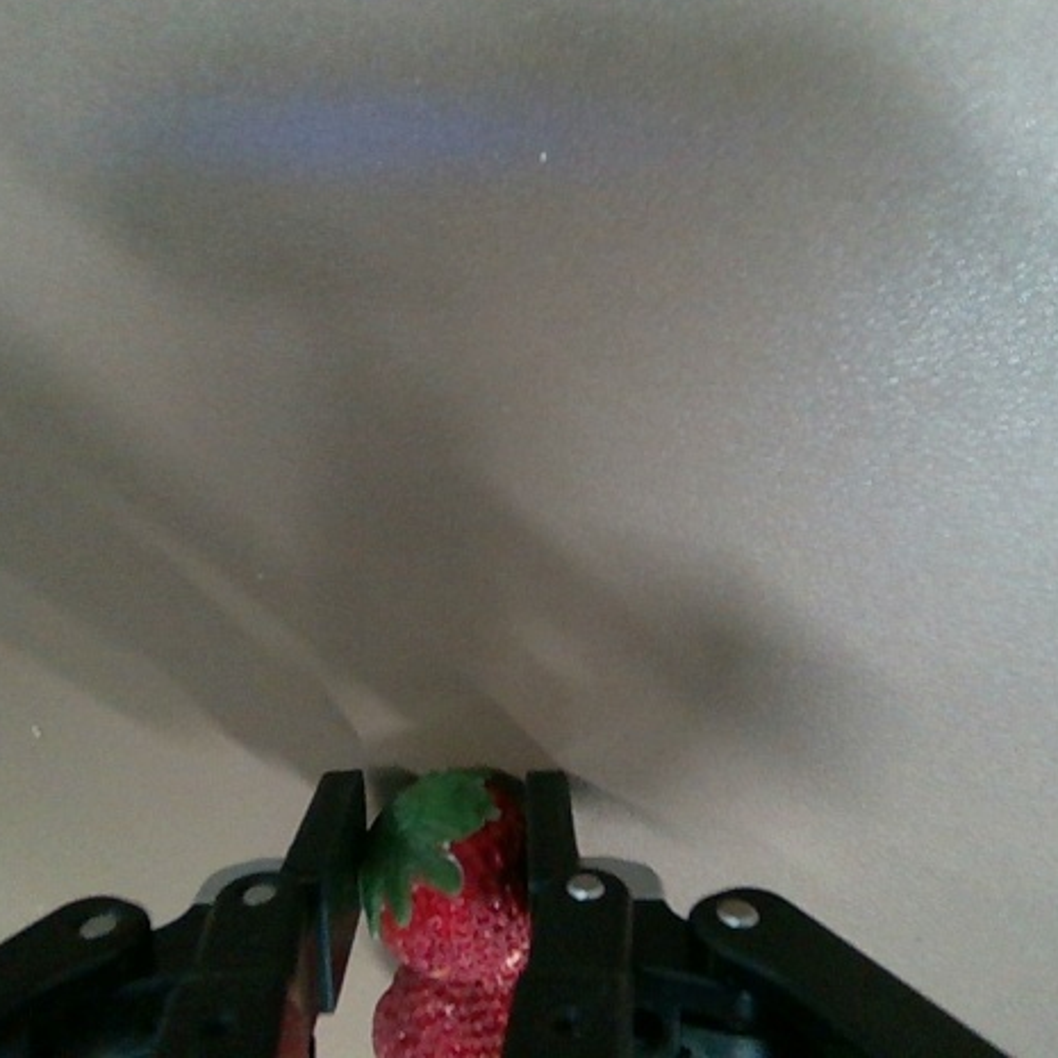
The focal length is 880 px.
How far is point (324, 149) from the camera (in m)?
0.125
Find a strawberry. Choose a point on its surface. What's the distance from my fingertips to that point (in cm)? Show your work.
Where the fingertips would meet: at (446, 836), depth ≈ 16.4 cm
Strawberry: at (444, 874), depth ≈ 14.1 cm
Ahead = object depth - fingertip depth = 14.1 - 16.4 = -2.3 cm
Right of the fingertips ≈ 0.1 cm
Down from the fingertips ≈ -0.2 cm
Distance = √(ahead² + right² + down²) = √((-2.3)² + 0.1² + (-0.2)²) = 2.3 cm
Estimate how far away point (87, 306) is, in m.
0.141
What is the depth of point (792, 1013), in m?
0.094
